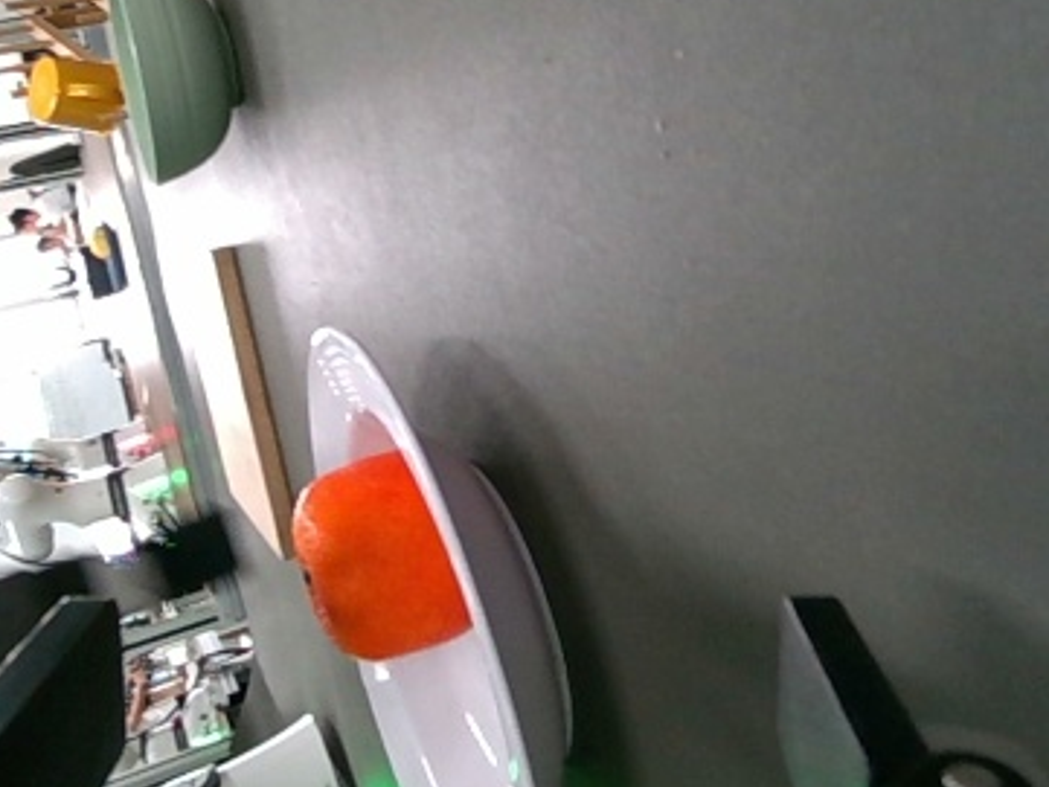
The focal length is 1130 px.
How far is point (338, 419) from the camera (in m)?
0.427
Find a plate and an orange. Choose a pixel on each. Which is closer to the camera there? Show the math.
Plate: pixel (460, 741), depth: about 41.7 cm
Orange: pixel (376, 567), depth: about 35.5 cm
Depths: 35.5 < 41.7
Answer: orange
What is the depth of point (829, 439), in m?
0.189
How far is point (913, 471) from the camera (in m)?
0.170
